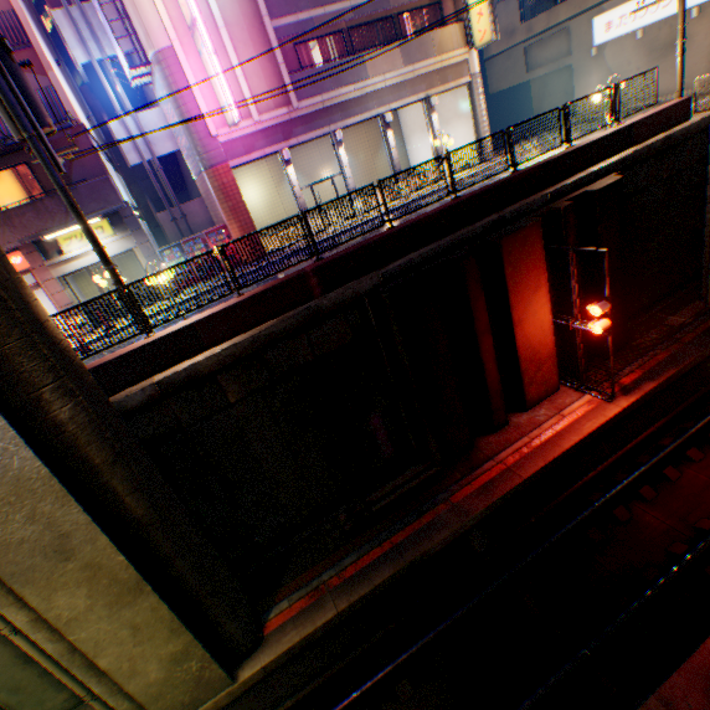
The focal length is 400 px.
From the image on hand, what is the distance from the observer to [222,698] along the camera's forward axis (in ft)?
29.2

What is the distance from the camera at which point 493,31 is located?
1909 cm

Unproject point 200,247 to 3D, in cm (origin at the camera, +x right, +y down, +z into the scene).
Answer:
(-747, -519, 1881)

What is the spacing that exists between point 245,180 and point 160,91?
24.8 feet

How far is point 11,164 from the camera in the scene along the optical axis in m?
14.8

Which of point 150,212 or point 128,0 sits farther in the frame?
point 150,212

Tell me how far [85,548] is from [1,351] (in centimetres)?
350

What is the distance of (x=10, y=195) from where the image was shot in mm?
15505

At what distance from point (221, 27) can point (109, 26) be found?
4.47m

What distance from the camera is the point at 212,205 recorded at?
20.0 m

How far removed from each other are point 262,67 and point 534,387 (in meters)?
17.3

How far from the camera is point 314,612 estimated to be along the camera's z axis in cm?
978

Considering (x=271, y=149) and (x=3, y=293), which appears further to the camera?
(x=271, y=149)

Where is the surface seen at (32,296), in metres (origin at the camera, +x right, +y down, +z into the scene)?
(-5.42, -1.00, 6.48)

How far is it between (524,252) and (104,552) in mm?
12032

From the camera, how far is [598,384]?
13.0 m

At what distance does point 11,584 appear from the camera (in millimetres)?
6295

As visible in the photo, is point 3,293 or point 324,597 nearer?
point 3,293

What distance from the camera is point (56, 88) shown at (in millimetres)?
14352

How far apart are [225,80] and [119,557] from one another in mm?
16610

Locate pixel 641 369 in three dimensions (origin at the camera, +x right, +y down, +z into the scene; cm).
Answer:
(948, 46, 1352)

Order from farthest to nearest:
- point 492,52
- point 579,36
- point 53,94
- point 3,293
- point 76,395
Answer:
point 492,52
point 579,36
point 53,94
point 76,395
point 3,293

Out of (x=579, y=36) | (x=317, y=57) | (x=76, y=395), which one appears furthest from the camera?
(x=579, y=36)
